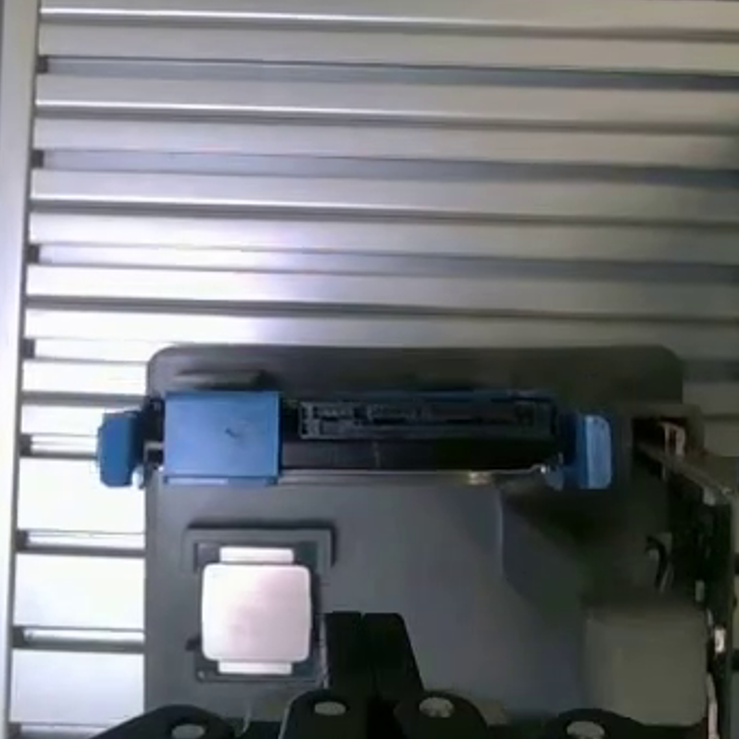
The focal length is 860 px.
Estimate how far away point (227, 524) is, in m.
0.339
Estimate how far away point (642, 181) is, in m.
0.350
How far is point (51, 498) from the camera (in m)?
0.351
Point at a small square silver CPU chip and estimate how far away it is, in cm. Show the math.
Pixel: (257, 605)
Edges: (256, 564), (256, 674)
Size in the image = 674 - 564 = 110 px
Real size ≈ 4.3 cm
Depth = focal length · real size / size in the image = 860 · 4.3 / 110 = 33.6 cm
